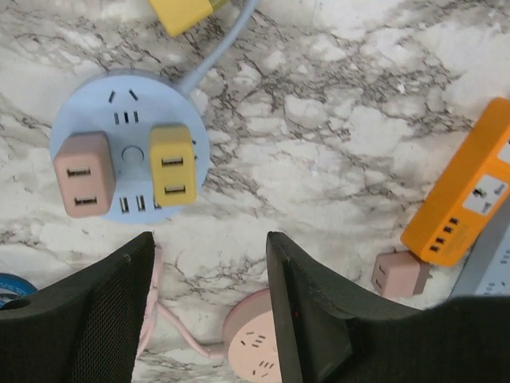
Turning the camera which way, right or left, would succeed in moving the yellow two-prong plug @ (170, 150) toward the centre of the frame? left
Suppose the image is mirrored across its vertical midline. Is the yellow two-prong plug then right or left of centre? right
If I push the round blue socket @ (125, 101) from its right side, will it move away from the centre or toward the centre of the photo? away from the centre
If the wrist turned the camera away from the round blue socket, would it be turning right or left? right
